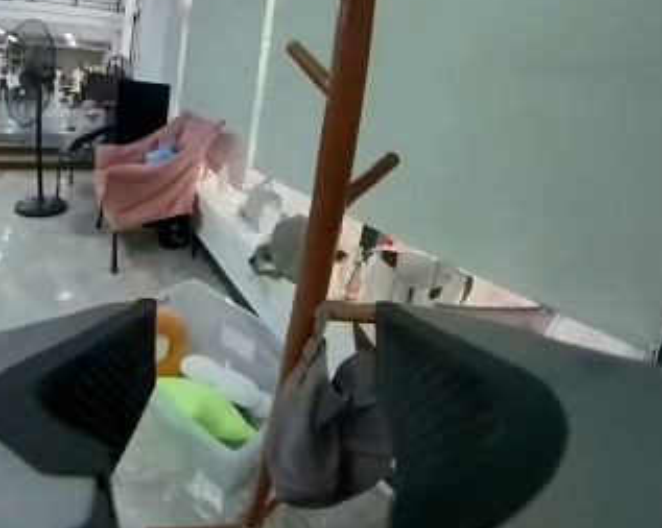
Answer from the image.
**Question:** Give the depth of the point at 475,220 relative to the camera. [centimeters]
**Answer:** 91.3 centimeters

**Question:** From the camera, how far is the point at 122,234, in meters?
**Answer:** 1.999 meters

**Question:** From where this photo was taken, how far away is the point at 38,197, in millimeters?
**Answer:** 1879 millimeters

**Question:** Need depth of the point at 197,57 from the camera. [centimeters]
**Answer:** 227.9 centimeters

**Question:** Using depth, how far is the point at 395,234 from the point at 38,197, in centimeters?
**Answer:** 272.5 centimeters

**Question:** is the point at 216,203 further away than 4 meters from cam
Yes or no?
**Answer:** no

